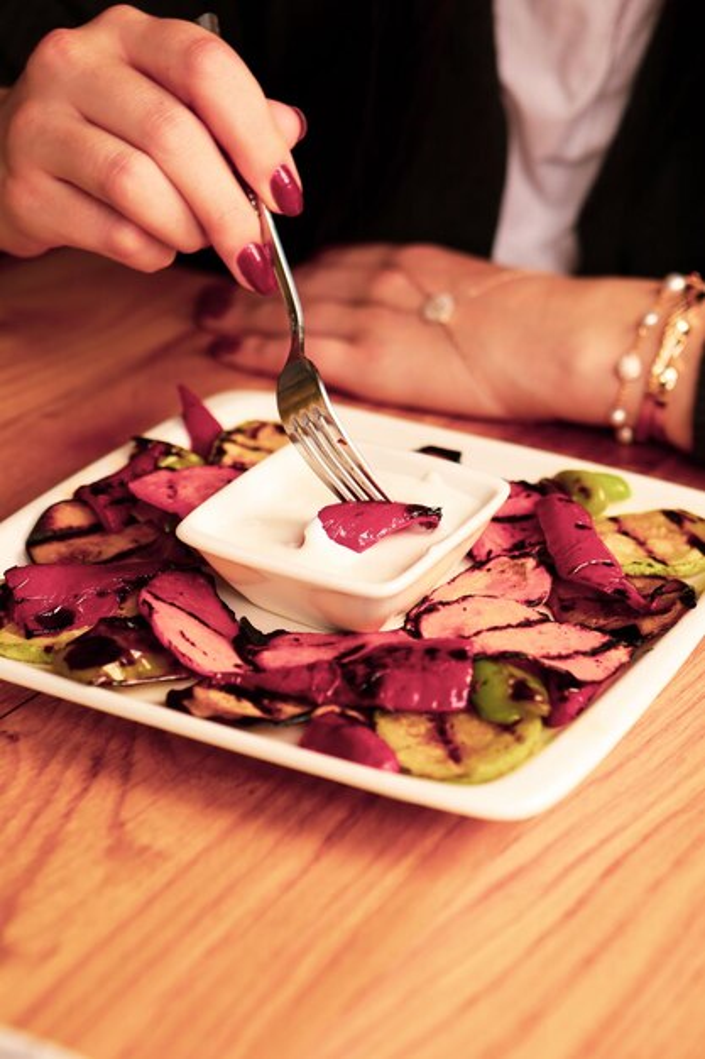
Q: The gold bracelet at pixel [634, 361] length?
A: roughly 0.066 m
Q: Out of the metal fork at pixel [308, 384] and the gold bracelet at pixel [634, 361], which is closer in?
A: the metal fork
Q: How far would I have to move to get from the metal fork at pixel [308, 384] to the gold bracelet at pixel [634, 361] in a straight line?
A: roughly 0.168 m
